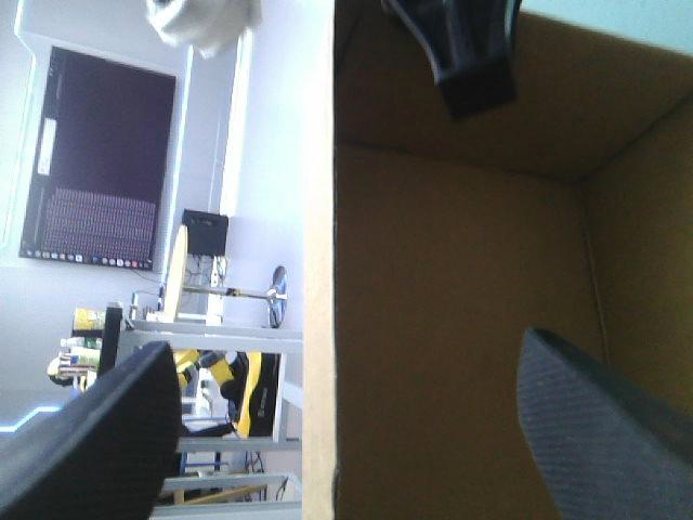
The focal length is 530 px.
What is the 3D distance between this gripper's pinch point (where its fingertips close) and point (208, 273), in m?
4.70

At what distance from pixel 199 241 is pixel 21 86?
205.0 centimetres

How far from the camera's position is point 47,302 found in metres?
4.33

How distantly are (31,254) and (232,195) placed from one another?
1.70 m

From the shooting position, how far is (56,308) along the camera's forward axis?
4.34 metres

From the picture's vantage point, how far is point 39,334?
13.953 ft

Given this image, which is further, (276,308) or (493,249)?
(276,308)

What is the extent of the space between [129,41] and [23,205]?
6.044 ft

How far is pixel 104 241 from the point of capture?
181.34 inches

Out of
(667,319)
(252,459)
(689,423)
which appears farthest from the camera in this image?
(252,459)

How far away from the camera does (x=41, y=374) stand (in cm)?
417.6

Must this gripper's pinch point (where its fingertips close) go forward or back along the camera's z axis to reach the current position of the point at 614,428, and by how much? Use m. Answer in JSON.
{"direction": "back", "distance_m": 0.038}

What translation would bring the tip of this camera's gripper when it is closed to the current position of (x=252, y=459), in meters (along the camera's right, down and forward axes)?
(-0.544, 1.349, 3.161)

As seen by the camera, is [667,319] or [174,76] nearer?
[667,319]

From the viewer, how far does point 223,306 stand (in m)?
4.28

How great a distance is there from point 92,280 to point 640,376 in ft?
15.69

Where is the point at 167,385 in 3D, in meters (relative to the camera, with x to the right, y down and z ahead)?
(-0.036, 0.031, 0.111)

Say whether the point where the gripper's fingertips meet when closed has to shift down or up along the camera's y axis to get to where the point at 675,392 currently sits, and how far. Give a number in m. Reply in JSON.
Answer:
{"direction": "down", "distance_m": 0.045}

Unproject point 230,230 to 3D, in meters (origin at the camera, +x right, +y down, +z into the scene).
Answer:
(-1.025, -0.029, 4.906)

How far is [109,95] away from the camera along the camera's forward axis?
16.281 ft

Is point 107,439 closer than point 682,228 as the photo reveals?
Yes

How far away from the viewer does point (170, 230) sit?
479.8 cm

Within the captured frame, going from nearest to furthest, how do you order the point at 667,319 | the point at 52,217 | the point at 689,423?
the point at 689,423
the point at 667,319
the point at 52,217

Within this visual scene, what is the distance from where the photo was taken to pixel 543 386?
0.11 metres

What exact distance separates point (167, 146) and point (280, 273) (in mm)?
2272

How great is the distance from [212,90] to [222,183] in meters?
0.98

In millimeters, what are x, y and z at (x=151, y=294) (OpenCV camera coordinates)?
(-1632, 521, 4598)
